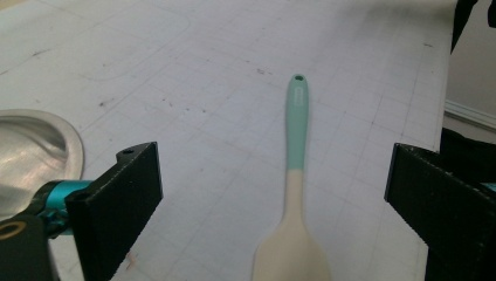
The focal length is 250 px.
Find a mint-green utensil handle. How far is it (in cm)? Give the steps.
Pixel: (296, 100)
Edges: (287, 122), (307, 122)
Size in the image = 307 - 287 = 20 px
True size ≈ 1.6 cm
Depth = focal length · true size / size in the image = 250 · 1.6 / 20 = 20.0 cm
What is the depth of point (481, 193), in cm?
5.8
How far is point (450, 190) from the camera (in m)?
0.065
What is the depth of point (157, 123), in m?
0.203
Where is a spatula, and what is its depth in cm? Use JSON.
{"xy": [290, 255], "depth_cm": 14.1}
